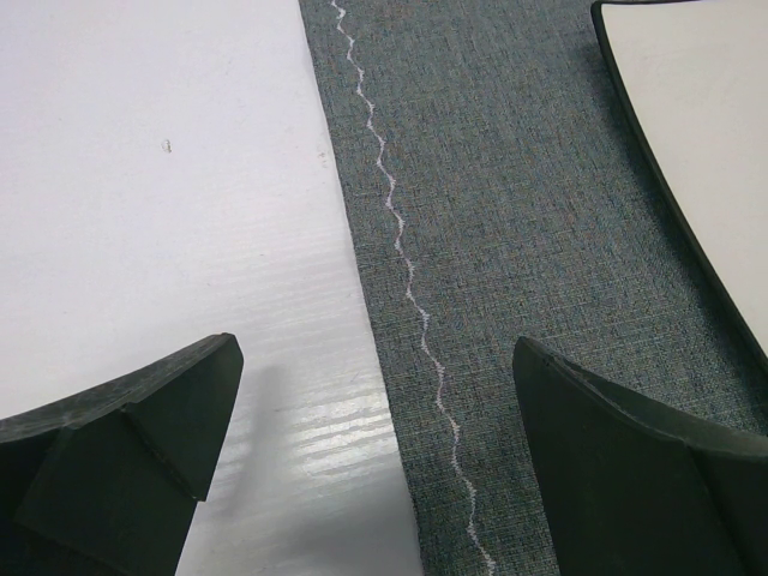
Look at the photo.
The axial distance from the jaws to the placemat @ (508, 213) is 7.3 cm.
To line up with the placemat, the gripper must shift right.
